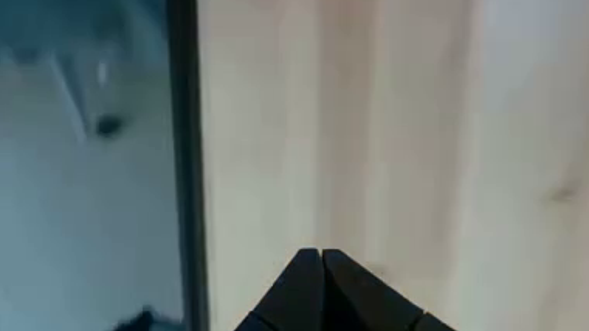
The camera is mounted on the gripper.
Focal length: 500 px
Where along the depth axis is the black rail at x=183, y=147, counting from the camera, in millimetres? 295
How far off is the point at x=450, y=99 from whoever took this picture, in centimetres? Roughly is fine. 23
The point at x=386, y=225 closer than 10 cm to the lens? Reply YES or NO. NO
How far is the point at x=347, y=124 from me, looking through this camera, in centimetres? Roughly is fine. 25
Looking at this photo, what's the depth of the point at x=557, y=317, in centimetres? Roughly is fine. 22
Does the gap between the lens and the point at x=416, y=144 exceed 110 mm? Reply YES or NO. YES
